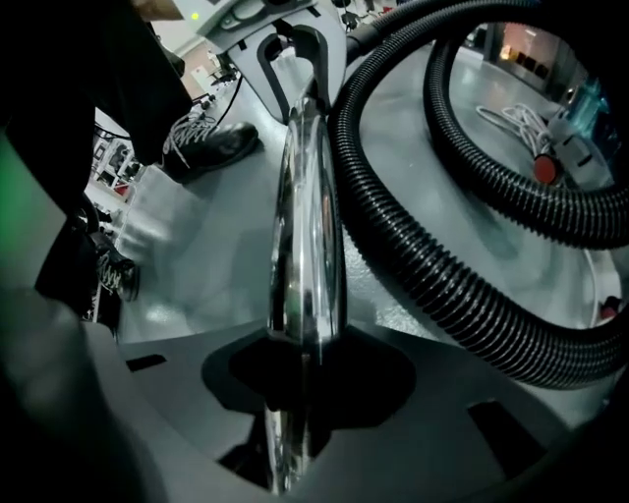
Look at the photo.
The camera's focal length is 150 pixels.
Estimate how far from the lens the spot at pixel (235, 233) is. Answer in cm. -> 16.7 cm.
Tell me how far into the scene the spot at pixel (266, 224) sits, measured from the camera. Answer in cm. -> 16.1 cm.
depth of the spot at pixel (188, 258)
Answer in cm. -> 18.0 cm.
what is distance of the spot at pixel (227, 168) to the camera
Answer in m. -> 0.229 m.
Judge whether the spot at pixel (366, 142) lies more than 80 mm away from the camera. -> Yep.
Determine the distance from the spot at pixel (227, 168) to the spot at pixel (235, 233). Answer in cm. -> 15.0 cm.
